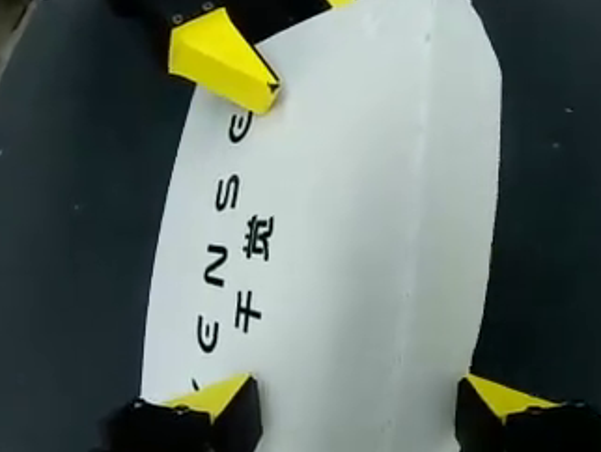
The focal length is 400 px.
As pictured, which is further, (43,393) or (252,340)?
(43,393)

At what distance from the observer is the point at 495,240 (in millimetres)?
165

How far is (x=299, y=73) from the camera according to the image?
0.132 m

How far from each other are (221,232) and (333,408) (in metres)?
0.077

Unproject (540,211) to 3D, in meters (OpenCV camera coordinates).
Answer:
(0.111, -0.007, 0.160)

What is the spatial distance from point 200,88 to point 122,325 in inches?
6.09

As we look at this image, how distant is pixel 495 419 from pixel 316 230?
0.069m

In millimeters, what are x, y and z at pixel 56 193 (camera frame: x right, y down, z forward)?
(-206, -28, 285)

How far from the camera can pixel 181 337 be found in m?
0.154

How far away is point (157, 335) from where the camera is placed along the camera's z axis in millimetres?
171

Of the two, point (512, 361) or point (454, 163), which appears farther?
point (512, 361)

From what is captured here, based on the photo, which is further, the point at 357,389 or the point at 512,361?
the point at 512,361

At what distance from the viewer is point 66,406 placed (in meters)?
0.248

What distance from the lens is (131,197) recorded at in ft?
0.814

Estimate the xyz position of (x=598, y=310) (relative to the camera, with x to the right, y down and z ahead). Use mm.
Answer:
(137, 40, 142)

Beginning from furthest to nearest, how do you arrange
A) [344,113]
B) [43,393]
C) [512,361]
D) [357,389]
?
[43,393], [512,361], [344,113], [357,389]

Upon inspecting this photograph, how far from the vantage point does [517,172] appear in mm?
166

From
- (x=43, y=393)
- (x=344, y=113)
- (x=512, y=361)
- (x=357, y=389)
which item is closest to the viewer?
(x=357, y=389)

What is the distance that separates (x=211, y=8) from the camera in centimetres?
11.8

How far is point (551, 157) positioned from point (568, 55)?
6.6 centimetres

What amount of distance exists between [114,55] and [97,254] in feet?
0.557

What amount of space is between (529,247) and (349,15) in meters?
0.127

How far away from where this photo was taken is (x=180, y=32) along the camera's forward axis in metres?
0.116
